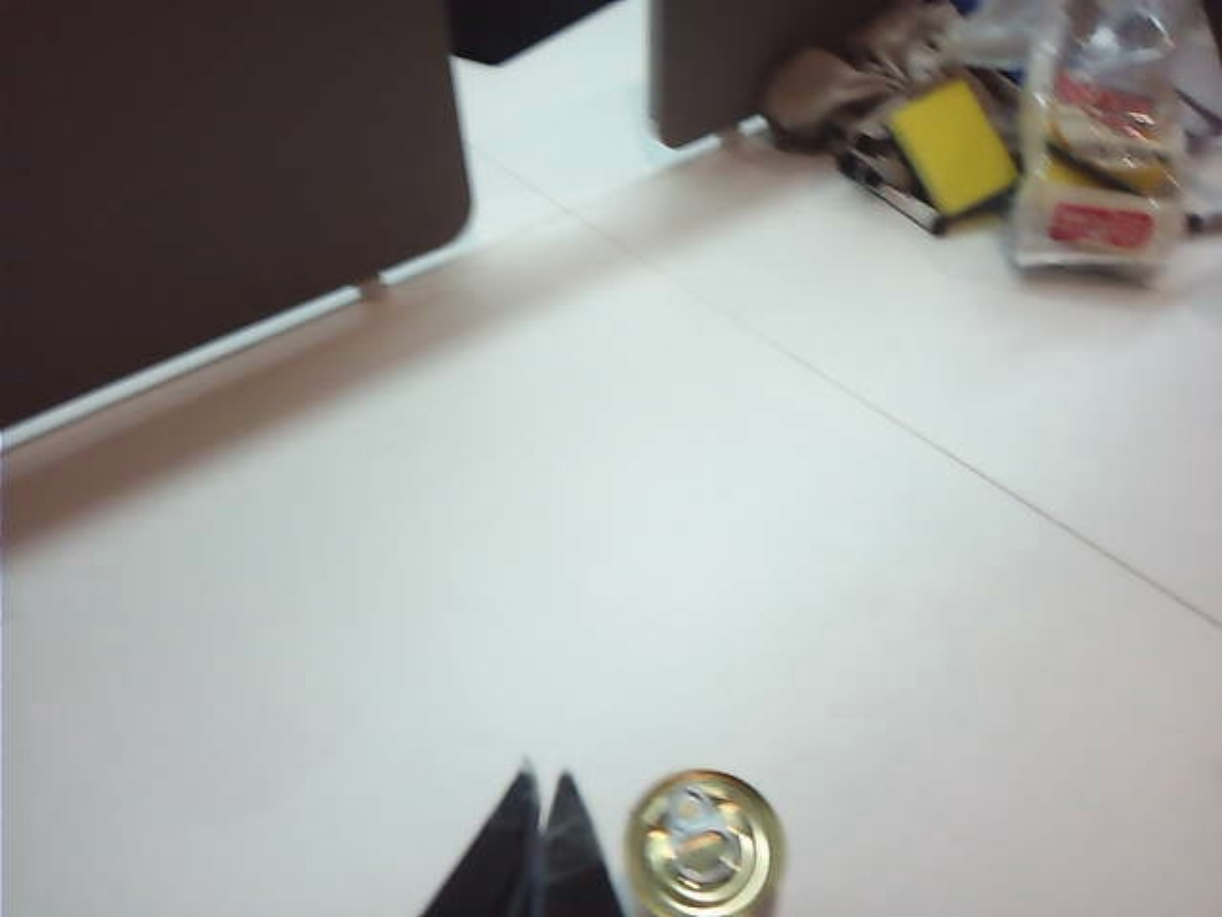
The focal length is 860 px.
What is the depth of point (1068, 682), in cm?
44.2
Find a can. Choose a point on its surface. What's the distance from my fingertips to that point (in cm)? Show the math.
Where the fingertips would meet: at (542, 808), depth ≈ 9.5 cm
Can: at (701, 839), depth ≈ 28.9 cm
Forward = object depth − fingertip depth = 28.9 − 9.5 = 19.4 cm
Right of the fingertips ≈ 3.4 cm
Down from the fingertips ≈ 8.8 cm
Distance = √(forward² + right² + down²) = √(19.4² + 3.4² + 8.8²) = 21.6 cm
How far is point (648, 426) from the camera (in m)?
0.59
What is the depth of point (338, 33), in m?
0.57
